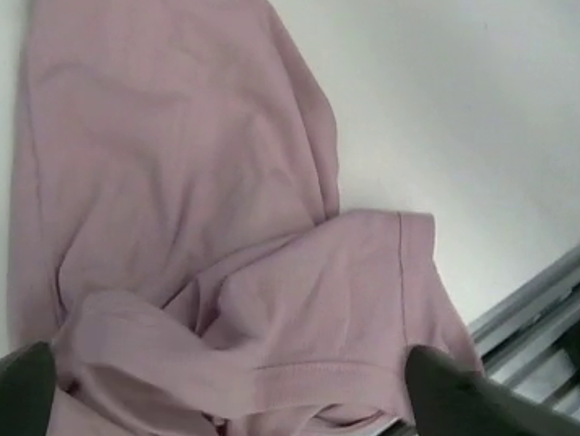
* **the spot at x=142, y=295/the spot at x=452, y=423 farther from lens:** spot at x=142, y=295
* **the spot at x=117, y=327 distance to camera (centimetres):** 31.3
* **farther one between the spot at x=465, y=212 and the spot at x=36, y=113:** spot at x=465, y=212
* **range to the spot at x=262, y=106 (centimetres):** 43.1
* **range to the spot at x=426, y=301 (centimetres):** 41.3
